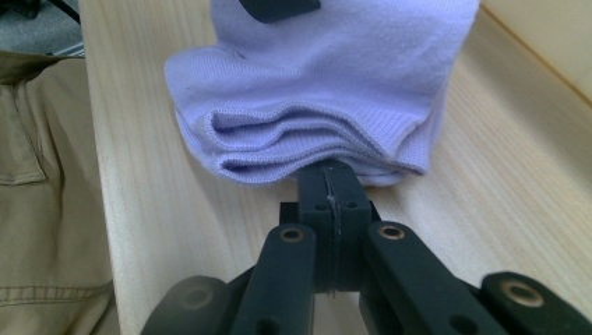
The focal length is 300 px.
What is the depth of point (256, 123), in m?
0.104
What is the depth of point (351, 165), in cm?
9.3
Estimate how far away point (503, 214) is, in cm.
10.7
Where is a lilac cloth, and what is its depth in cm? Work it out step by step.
Location: (314, 87)
Endpoints: (171, 92), (444, 92)
Size in pixels = 444 − 171 = 273 px
Physical size ≈ 9.6 cm
Distance = focal length × physical size / size in pixels = 300 × 9.6 / 273 = 10.5 cm
